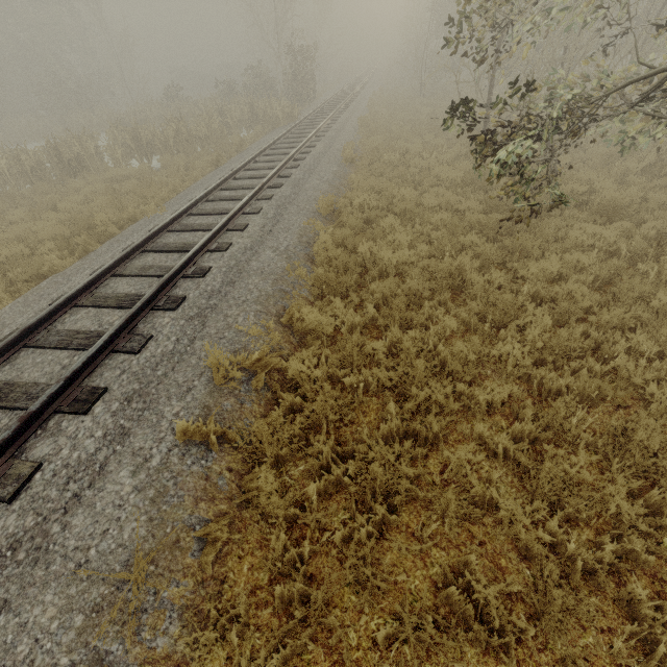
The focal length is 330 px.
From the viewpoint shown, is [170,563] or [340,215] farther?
[340,215]

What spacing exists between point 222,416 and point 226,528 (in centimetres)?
133

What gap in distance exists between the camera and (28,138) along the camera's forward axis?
87.2 ft

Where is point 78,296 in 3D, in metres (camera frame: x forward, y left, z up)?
(5.99, 4.58, 0.66)

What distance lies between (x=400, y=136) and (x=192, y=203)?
11.0 meters

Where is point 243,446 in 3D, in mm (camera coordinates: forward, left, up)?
(3645, 985, -1236)

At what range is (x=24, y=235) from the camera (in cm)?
954

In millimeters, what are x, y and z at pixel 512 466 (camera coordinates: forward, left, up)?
(3705, -1986, -1476)

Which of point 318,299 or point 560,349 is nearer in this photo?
point 560,349

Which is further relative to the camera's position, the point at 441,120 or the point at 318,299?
the point at 441,120

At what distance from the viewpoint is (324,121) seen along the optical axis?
57.1ft

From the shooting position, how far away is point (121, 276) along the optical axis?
6629 mm

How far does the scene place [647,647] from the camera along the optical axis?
2594 millimetres

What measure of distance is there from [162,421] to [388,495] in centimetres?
278

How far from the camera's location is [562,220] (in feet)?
25.8

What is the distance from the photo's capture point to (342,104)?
22.5m

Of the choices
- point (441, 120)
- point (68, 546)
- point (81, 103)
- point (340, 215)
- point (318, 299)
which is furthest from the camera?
point (81, 103)

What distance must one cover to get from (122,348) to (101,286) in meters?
2.40

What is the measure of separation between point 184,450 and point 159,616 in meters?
1.44

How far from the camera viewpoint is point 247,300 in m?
5.89

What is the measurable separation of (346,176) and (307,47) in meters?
18.8

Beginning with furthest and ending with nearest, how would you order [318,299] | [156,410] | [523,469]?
[318,299] > [156,410] > [523,469]

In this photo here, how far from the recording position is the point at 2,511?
3.20m
